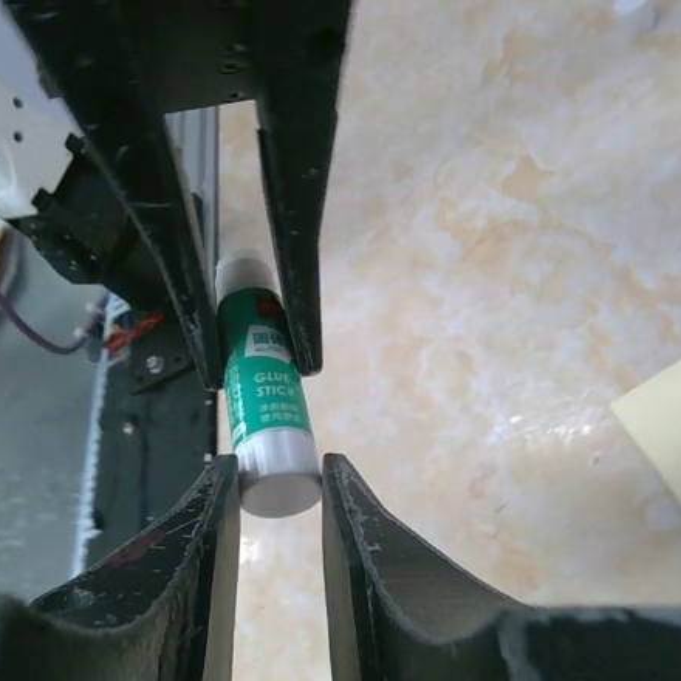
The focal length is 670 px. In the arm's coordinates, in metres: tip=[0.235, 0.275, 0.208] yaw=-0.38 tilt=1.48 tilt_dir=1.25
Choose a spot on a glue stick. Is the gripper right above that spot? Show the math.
Glue stick: pixel (271, 437)
Going straight down, the gripper lands at: (284, 468)
Error right in the picture ≈ 0.000 m
Error up in the picture ≈ 0.004 m
Picture right, in the arm's axes = (cos(yaw), sin(yaw)) = (cos(-0.38), sin(-0.38)) = (0.929, -0.371)
Picture up, in the arm's axes = (-sin(yaw), cos(yaw)) = (0.371, 0.929)
Move = error right · picture right + error up · picture up = 0.000 · (0.929, -0.371) + 0.004 · (0.371, 0.929) = (0.001, 0.004) m
Goal = tip + move = (0.235, 0.275) + (0.001, 0.004) = (0.236, 0.279) m
Length of the move = √(0.001² + 0.004²) = 0.004 m
Lined up (within 0.02 m)? 0.004 < 0.02, so yes
